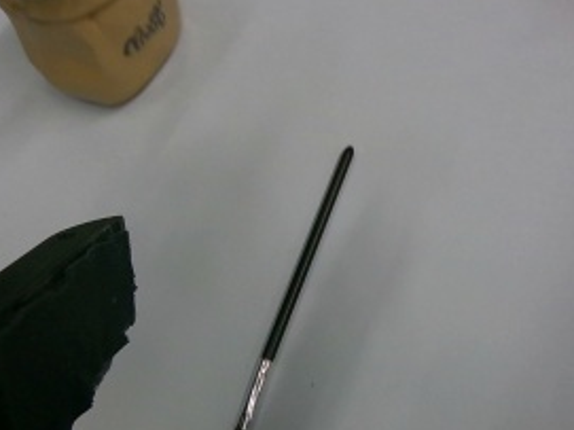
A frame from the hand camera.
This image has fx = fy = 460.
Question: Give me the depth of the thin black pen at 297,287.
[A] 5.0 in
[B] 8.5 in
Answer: B

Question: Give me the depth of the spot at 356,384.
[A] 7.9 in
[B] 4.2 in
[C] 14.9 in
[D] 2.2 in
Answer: A

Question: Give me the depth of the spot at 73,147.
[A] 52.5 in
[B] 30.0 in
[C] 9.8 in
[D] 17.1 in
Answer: C

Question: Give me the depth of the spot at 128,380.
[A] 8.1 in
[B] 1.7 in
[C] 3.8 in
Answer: A

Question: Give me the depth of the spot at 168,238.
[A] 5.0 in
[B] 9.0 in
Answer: B

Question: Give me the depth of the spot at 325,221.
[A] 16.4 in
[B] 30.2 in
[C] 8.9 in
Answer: C

